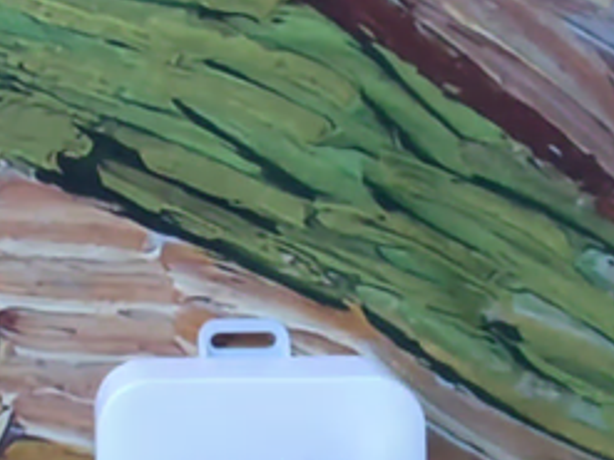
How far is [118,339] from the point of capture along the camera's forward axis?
27.6cm

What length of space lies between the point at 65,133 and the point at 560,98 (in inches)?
4.88

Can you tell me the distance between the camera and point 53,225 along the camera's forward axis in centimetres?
27.1

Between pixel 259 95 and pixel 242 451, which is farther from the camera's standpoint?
pixel 259 95

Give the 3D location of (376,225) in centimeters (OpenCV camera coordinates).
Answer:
(1.7, -0.1, 28.4)

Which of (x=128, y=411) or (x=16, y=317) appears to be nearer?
(x=128, y=411)

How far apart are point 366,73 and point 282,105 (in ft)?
0.07

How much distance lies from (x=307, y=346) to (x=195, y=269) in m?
0.03

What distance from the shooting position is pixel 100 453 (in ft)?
0.83

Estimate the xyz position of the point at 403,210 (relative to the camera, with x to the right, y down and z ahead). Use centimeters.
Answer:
(2.4, -0.5, 28.6)

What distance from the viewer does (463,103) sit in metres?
0.29

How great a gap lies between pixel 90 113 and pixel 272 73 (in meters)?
0.05

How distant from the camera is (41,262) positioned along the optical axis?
271 millimetres

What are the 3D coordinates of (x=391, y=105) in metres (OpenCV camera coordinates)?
(0.021, -0.031, 0.284)

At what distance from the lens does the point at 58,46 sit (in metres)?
0.27

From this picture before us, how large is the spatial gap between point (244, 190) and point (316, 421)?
0.06 meters

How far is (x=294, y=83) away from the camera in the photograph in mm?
279

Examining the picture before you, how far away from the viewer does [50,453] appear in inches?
10.82

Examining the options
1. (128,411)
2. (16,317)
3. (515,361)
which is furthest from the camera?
(515,361)

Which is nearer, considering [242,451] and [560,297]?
[242,451]

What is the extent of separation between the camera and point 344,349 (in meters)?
0.29

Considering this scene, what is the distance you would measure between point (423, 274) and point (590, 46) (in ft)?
0.23

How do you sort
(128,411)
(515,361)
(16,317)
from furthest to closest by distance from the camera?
(515,361), (16,317), (128,411)
